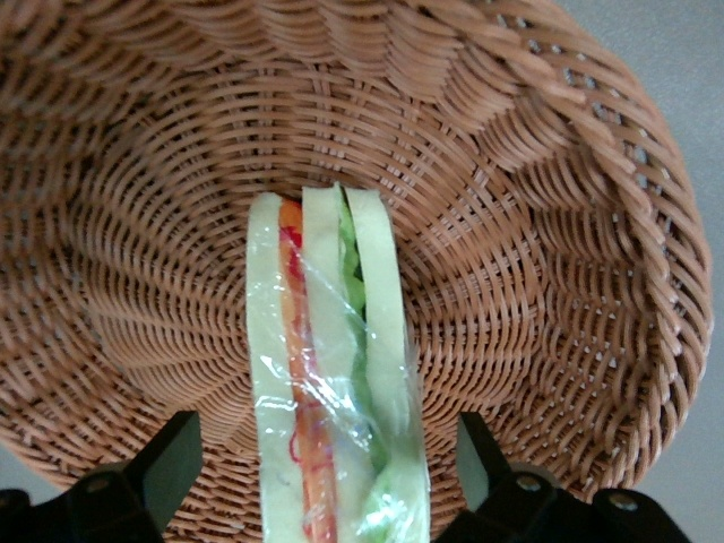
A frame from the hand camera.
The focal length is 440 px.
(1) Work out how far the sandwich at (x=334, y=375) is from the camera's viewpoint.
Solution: 13.4 cm
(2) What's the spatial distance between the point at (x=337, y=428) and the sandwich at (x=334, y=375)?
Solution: 1.6 cm
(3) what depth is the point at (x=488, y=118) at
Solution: 13.6 cm
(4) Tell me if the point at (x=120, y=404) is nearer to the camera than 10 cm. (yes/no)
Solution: No
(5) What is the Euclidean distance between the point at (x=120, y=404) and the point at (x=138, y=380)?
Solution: 1.7 cm
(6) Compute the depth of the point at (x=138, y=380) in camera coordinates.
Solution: 23.3 cm
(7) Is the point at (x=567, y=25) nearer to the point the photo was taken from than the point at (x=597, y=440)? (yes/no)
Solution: Yes
